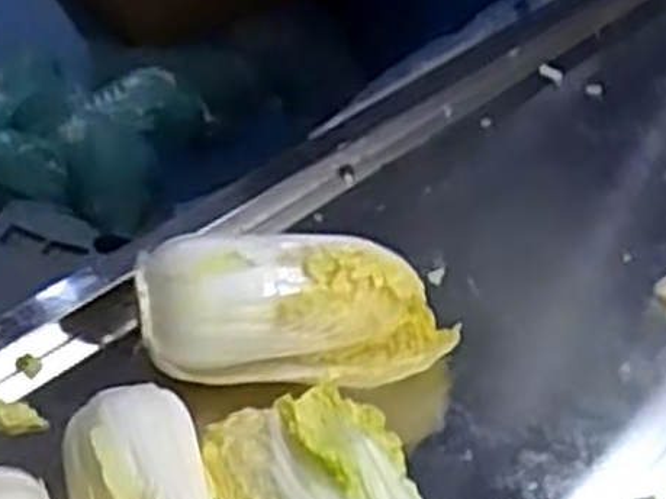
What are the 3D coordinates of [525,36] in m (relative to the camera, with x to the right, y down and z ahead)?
(0.122, -0.134, 0.717)

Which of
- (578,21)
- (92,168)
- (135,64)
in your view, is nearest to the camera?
(578,21)

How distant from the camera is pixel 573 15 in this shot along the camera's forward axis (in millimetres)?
743

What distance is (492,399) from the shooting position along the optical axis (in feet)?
1.73

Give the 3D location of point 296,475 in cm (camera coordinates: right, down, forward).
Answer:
(-1.4, 8.9, 43.7)

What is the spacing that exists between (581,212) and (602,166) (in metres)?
0.05

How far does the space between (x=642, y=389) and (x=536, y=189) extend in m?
0.14

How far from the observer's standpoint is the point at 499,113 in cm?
68.4

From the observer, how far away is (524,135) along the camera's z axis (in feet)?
2.17

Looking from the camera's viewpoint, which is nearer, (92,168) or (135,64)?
(92,168)

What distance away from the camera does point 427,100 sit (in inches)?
25.89

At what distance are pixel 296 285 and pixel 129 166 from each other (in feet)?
4.16

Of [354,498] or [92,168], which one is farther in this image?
[92,168]

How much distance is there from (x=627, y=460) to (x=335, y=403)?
0.467ft

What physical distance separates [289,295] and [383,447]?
84 mm

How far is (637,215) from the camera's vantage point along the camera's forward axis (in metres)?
0.62

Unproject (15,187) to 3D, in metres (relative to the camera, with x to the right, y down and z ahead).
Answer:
(-0.499, -0.097, 1.737)

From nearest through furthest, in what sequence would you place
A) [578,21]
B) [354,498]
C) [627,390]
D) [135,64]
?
1. [354,498]
2. [627,390]
3. [578,21]
4. [135,64]

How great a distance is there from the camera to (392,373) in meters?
0.50

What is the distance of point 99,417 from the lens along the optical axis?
452mm

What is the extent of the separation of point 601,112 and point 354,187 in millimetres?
163

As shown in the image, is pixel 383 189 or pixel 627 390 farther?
pixel 383 189

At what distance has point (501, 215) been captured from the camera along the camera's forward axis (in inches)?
24.11
